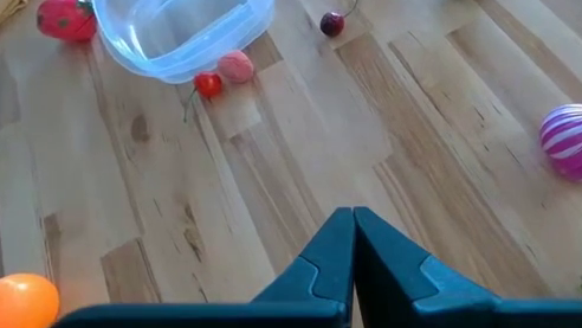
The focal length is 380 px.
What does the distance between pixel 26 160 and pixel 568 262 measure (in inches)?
19.13

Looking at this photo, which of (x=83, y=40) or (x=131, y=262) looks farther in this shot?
(x=83, y=40)

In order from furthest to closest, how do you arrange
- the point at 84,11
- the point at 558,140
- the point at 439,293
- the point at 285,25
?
the point at 84,11 > the point at 285,25 > the point at 558,140 > the point at 439,293

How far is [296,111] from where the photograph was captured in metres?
0.348

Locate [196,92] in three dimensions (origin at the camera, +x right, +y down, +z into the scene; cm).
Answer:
(-9.1, -7.0, 38.3)

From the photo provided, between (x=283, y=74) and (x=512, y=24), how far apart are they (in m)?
0.213

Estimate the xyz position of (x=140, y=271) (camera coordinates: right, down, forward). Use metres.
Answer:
(-0.124, 0.089, 0.326)

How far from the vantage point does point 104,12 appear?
0.392 meters

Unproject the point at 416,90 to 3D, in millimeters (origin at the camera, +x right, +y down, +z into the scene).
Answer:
(110, -64, 327)

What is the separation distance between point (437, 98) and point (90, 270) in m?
0.329

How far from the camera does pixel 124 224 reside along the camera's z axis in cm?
34.7

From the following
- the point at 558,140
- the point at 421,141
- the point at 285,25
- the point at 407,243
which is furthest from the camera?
the point at 285,25

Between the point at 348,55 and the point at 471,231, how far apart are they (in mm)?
190

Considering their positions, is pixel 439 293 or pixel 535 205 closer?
pixel 439 293

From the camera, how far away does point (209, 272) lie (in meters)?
0.311

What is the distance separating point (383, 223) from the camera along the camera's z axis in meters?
0.092

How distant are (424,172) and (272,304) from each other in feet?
0.928

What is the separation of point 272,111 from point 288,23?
0.336ft

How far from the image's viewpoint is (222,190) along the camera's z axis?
336 mm

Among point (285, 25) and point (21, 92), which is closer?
point (285, 25)

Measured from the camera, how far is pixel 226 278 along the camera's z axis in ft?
1.003

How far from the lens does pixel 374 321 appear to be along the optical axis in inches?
3.20

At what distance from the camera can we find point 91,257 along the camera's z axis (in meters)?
0.342
